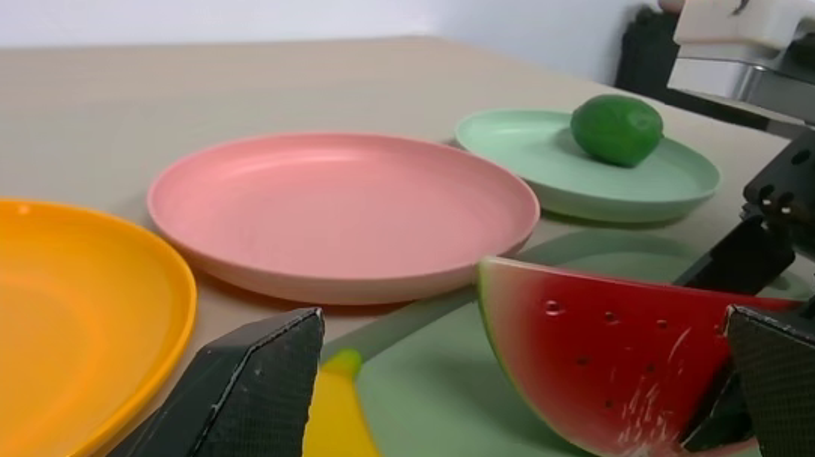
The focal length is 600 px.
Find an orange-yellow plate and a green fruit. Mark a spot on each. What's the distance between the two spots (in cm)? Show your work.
Orange-yellow plate: at (92, 295), depth ≈ 24.2 cm
Green fruit: at (617, 130), depth ≈ 45.7 cm
Offset in the image plane ≈ 29.4 cm
Depth offset = 45.7 - 24.2 = 21.5 cm
Total distance = √(offset in the image plane² + depth offset²) = √(29.4² + 21.5²) = 36.4 cm
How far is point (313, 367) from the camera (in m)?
0.096
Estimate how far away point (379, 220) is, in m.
0.344
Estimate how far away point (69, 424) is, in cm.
18.5
